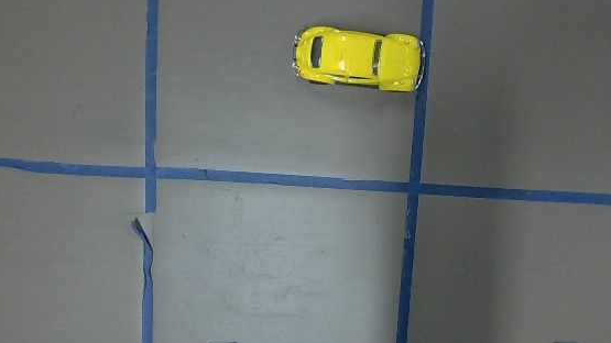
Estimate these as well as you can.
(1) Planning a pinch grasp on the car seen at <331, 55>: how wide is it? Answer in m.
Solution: ~0.043 meters
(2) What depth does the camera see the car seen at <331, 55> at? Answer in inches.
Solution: ~16.4 inches
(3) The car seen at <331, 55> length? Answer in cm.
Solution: ~11.1 centimeters
